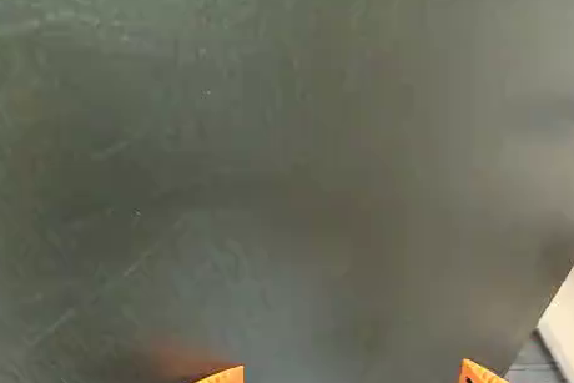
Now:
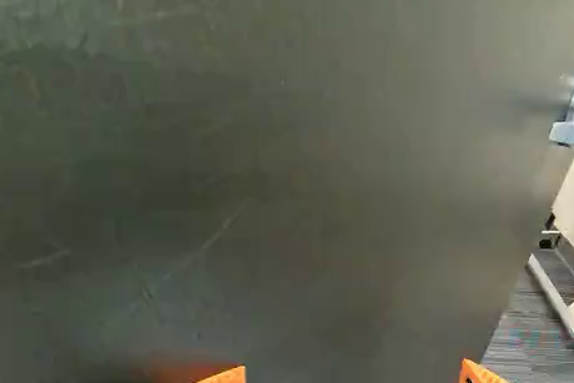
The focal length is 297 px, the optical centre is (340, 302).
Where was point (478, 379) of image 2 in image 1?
on the gripper
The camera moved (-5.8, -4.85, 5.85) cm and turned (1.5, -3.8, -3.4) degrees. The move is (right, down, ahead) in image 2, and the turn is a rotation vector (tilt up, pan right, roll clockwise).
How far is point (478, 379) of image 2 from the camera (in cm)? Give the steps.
In image 1: it moves with the camera, so can't triangulate
Estimated depth ≈ 15.6 cm
